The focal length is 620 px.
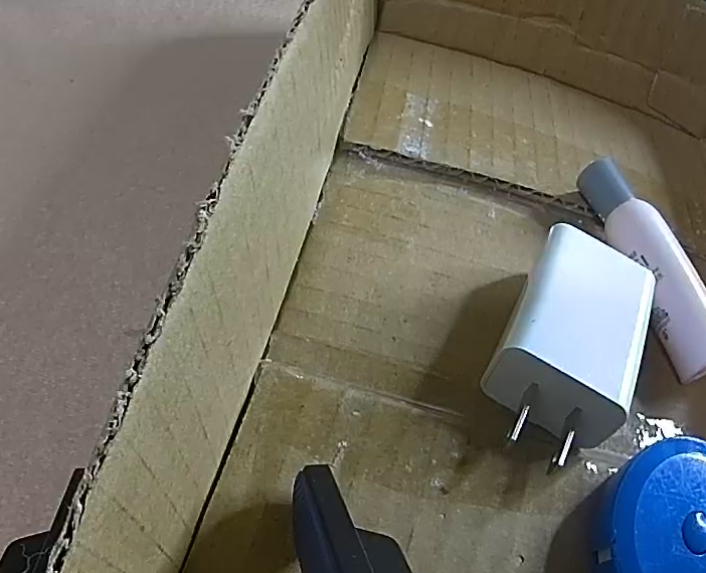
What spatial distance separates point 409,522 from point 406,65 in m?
0.16

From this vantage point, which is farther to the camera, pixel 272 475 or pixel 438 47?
pixel 438 47

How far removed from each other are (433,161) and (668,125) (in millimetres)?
124

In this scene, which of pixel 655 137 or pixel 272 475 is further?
pixel 655 137

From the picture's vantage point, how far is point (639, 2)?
0.21 m

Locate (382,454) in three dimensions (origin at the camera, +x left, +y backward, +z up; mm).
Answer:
(-8, -136, -37)

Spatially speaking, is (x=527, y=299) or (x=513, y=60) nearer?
(x=527, y=299)

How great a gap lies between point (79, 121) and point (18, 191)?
37 millimetres

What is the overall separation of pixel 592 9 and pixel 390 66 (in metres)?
0.09

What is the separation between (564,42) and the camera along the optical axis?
0.23 m

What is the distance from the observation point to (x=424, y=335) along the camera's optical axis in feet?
0.52

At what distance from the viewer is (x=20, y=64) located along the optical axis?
0.21 m

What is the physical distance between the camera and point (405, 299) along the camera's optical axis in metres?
0.16

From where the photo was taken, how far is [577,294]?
146mm

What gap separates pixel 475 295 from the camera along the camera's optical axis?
16.8 cm

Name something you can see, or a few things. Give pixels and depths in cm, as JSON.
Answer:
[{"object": "white charger", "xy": [572, 352], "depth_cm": 13.5}, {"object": "cardboard box", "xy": [205, 302], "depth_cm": 9.8}, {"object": "pink bottle", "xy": [668, 287], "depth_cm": 16.0}, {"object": "blue round case", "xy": [678, 538], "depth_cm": 11.8}]

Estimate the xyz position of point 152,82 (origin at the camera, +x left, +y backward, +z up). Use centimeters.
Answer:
(7.1, -21.0, 7.6)

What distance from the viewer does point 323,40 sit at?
152 mm
